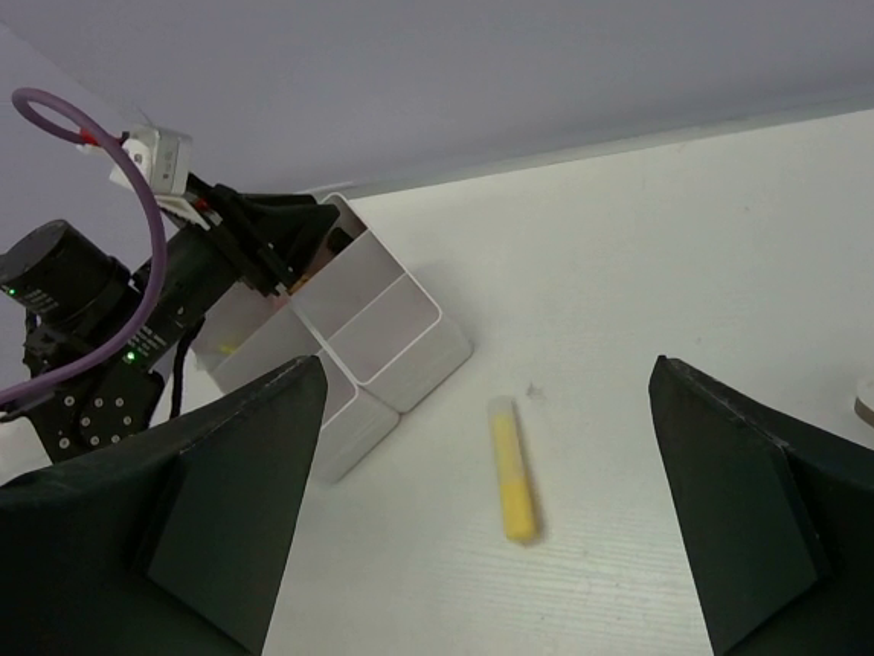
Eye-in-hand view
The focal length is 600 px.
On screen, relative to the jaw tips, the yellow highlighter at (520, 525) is lower.
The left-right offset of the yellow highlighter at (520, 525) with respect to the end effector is 0.028 m right.
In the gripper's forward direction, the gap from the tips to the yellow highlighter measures 0.077 m.
